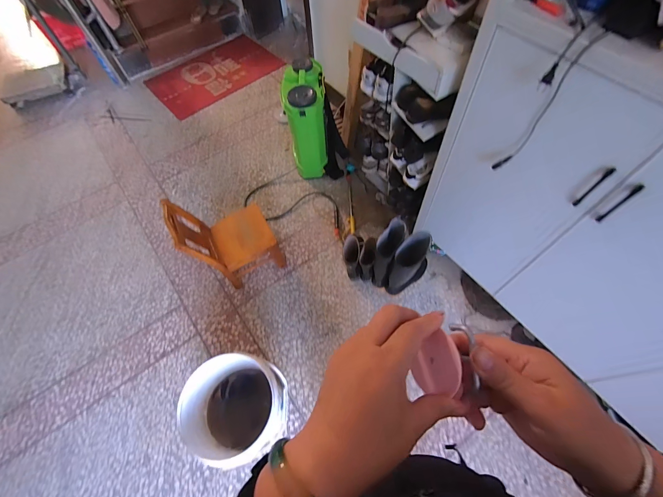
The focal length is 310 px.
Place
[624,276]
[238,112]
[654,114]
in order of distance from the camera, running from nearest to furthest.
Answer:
[654,114]
[624,276]
[238,112]

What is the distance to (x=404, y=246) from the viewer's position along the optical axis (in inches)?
41.04

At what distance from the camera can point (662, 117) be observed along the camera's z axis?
53.2cm

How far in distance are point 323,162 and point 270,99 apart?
78.1cm

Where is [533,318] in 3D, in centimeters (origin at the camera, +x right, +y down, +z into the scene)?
(72.8, 25.4, 111.7)

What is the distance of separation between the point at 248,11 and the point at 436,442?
2.889m

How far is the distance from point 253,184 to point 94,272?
88.0 cm

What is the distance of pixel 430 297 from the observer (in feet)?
4.451

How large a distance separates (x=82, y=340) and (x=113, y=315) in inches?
6.07

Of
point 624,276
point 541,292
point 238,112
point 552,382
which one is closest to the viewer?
point 552,382

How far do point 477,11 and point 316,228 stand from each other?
40.25 inches

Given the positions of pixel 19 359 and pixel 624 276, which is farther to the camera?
pixel 19 359

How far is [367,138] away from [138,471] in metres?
1.575

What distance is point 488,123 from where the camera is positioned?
0.803 meters

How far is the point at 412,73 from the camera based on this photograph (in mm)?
922

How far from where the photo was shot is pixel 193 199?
5.552 feet

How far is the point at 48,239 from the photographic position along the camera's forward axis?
1.605 metres

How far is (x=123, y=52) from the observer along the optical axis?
2139 millimetres

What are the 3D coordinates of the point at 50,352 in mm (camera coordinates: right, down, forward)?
(-1217, 450, 1344)

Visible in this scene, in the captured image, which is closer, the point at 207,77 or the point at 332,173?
the point at 332,173

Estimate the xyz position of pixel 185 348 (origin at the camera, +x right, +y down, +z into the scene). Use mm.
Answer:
(-611, 420, 1300)

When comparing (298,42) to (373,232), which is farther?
(298,42)

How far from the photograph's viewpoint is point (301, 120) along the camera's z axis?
1.383 metres
